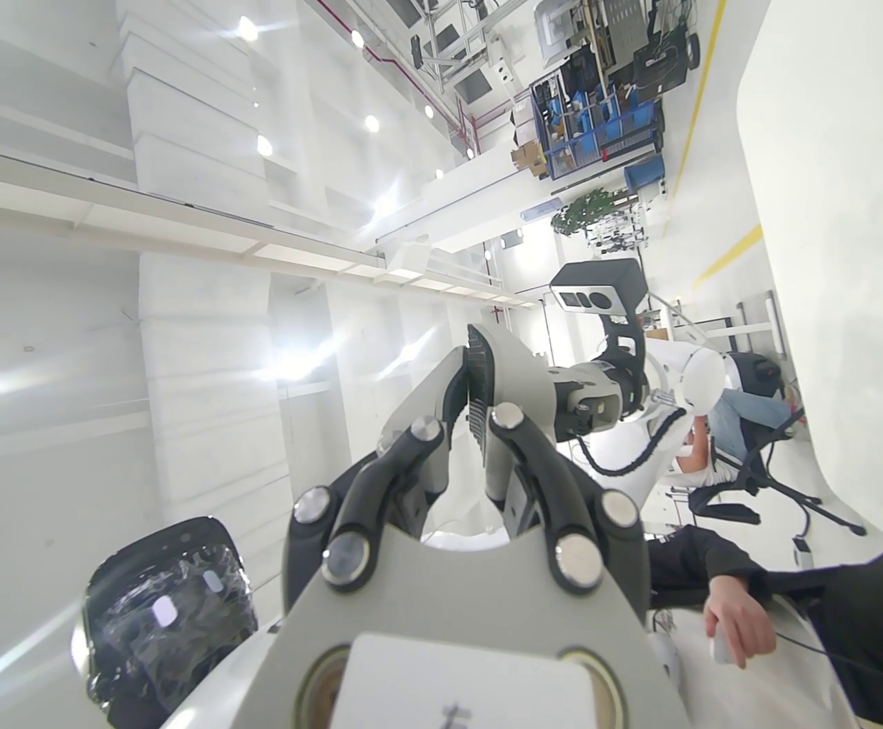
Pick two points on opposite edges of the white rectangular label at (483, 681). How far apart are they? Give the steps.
Physical size ≈ 3.7 cm
Endpoints: (343, 681), (590, 681)
Apparent size = 590 − 343 = 247 px
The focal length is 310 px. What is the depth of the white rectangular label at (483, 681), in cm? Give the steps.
Distance = focal length × physical size / apparent size = 310 × 3.7 / 247 = 4.6 cm
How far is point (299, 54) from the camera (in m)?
4.404
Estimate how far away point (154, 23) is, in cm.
320.3
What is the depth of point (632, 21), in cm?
291.2
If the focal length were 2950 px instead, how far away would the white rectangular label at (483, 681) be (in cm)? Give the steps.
Distance = focal length × physical size / apparent size = 2950 × 3.7 / 247 = 44.2 cm
